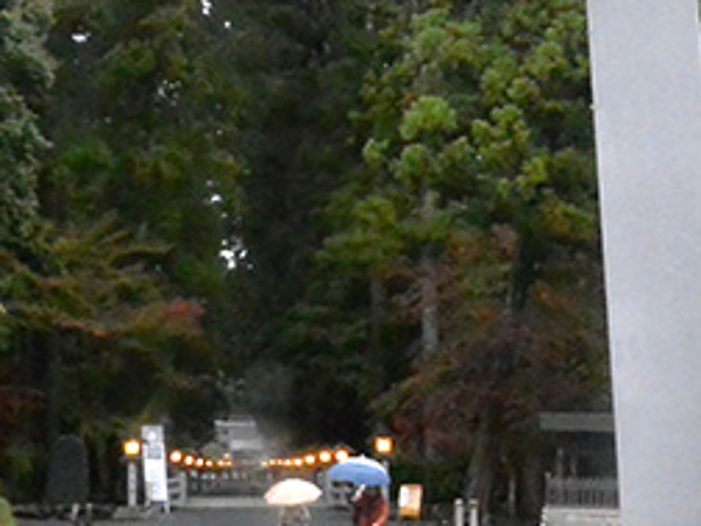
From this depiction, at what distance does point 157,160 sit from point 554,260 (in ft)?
39.3

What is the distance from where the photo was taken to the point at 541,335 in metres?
34.0

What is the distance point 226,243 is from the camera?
52730 mm

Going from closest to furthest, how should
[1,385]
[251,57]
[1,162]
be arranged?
1. [1,162]
2. [1,385]
3. [251,57]

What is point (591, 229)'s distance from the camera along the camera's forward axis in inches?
1278

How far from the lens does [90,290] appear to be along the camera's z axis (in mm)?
37810

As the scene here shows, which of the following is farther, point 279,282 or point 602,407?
point 279,282

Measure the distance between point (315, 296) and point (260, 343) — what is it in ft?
17.4

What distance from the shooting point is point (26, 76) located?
1393 inches

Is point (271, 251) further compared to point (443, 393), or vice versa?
point (271, 251)

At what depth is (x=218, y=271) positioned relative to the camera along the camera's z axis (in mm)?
45441

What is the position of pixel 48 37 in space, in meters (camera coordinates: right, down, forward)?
(-8.40, -6.25, 43.17)

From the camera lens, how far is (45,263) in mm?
37339

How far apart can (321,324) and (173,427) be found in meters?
12.4

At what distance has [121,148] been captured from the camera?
42.9 metres

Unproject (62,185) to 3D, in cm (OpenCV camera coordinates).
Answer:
(-756, -204, 4106)

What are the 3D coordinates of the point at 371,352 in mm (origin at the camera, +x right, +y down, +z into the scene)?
(575, 2488, 44737)

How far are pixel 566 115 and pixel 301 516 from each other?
12.6 meters

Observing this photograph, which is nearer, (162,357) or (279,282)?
(162,357)

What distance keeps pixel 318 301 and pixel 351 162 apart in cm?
443

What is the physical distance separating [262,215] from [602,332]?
703 inches

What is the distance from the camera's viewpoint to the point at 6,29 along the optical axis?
32.7 metres

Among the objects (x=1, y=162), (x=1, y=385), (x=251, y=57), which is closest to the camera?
(x=1, y=162)
